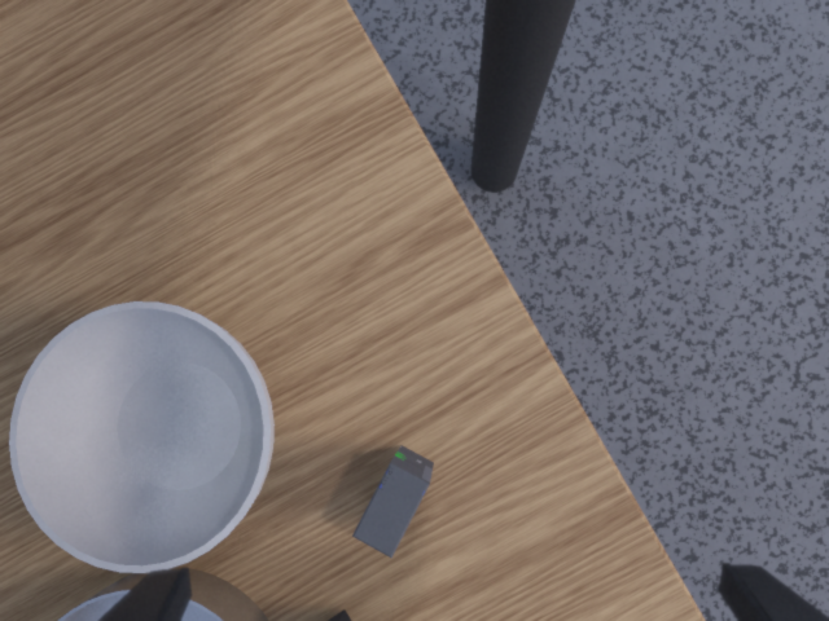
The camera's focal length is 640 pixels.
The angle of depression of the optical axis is 84 deg.
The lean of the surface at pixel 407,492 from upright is 90 deg.
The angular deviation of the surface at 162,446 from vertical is 90 deg.
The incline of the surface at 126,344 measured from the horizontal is 53 deg.
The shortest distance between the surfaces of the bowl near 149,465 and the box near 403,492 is 1.7 inches.
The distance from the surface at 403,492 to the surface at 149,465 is 5.4 inches.
